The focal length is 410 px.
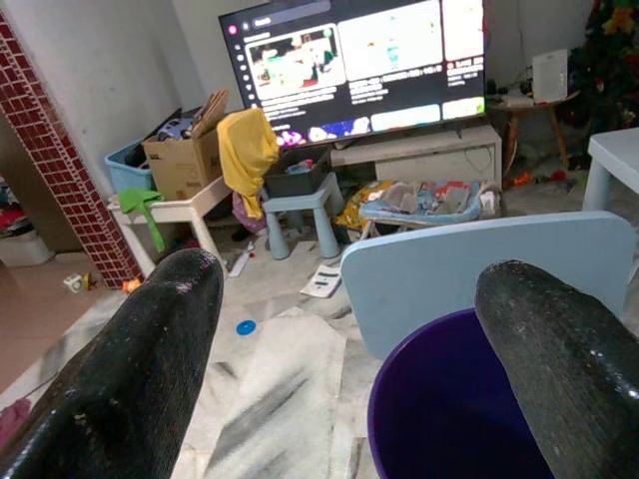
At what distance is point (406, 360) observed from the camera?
45.3 cm

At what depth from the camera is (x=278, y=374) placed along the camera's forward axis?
4.218ft

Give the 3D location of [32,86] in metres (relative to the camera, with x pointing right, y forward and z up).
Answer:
(-1.115, 1.555, 0.578)

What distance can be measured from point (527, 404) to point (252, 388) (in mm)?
1289

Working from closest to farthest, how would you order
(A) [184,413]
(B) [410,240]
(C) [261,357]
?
(A) [184,413] → (B) [410,240] → (C) [261,357]

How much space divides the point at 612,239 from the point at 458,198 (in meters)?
1.123

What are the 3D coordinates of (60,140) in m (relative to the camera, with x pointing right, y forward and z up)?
(-1.073, 1.654, 0.394)

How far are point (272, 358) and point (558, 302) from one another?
1355 mm

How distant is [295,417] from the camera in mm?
1131

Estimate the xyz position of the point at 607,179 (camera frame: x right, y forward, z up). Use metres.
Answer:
(0.837, 1.168, 0.166)

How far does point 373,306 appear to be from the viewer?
0.608 meters

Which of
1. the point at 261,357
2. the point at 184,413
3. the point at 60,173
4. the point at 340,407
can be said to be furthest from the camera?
the point at 60,173

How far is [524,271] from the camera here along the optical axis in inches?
3.50

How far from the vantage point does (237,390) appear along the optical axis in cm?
126.9

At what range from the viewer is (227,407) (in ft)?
4.002

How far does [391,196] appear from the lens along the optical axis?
1.580 meters

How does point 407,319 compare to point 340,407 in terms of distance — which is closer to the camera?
point 407,319

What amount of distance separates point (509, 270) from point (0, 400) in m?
1.955

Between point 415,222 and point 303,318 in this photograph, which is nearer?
point 415,222

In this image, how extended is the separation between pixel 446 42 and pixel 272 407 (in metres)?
1.694

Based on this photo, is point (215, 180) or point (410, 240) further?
point (215, 180)

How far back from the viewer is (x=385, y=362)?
0.435 meters

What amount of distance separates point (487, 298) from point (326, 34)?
2.041 metres
